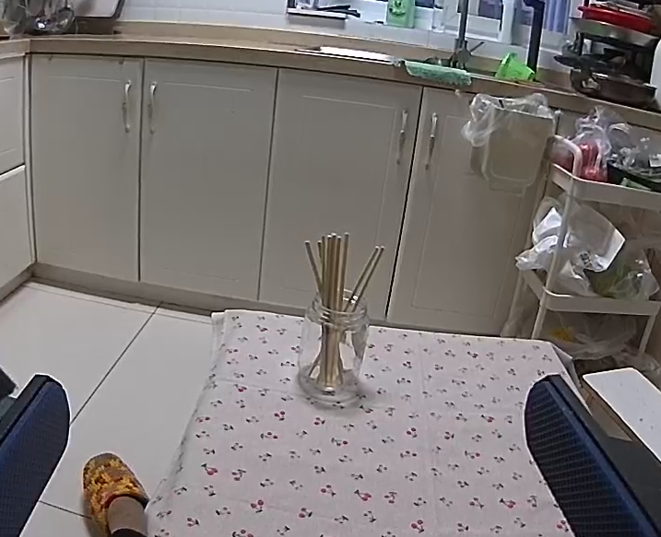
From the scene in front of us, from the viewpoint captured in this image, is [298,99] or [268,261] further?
[268,261]

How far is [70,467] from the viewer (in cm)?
105.6

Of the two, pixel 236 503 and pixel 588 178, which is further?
pixel 588 178

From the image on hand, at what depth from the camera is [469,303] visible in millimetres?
1610

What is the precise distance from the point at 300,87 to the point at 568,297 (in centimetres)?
85.6

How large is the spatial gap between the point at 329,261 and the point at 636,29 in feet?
4.590

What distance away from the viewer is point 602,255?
1233 millimetres

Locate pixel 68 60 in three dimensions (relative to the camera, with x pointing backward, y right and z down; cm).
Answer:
(-142.0, -74.5, -58.7)

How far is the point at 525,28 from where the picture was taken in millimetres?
1849

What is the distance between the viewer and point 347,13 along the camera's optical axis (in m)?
1.880

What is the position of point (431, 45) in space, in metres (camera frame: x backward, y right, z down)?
(-1.857, 0.363, -0.771)

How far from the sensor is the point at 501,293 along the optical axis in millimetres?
1583

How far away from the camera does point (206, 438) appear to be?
0.611m

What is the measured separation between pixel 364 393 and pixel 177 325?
1018 mm

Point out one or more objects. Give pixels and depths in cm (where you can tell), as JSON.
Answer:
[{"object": "clear jar", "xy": [333, 351]}, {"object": "small counter", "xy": [372, 507], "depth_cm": 54.9}, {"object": "yellow slipper", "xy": [112, 480], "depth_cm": 97.9}]

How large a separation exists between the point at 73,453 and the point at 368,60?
1172 millimetres

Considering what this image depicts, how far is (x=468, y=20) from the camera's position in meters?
1.882

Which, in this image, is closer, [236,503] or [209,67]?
[236,503]
